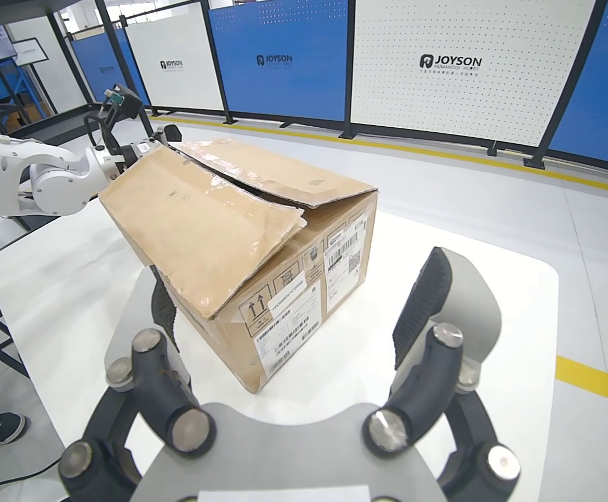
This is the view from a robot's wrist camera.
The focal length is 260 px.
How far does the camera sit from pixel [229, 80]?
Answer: 2.64 metres
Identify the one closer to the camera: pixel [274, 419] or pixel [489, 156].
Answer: Pixel [274, 419]
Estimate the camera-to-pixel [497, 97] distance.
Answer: 1.75 metres
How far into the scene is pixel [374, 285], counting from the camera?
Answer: 0.42 metres
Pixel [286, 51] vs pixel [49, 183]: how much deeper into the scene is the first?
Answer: 1.85 metres
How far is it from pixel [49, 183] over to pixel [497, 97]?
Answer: 2.41 metres
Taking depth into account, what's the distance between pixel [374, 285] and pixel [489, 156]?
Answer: 2.12 metres
